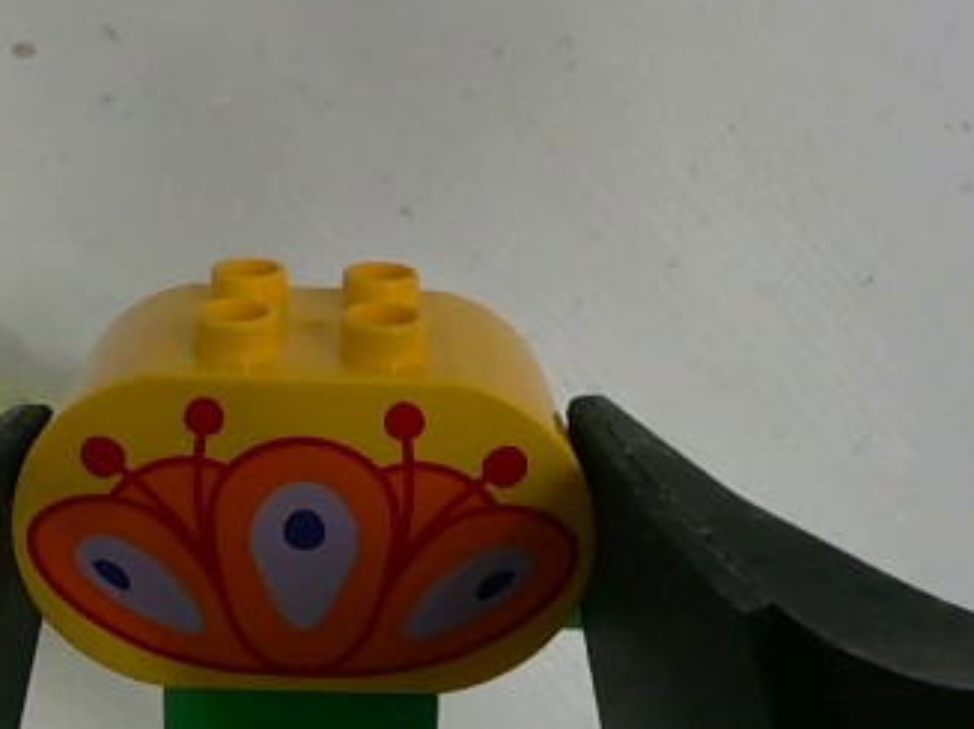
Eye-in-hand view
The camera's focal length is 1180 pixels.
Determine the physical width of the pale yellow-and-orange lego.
2.3 inches

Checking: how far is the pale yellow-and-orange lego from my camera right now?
4.9 inches

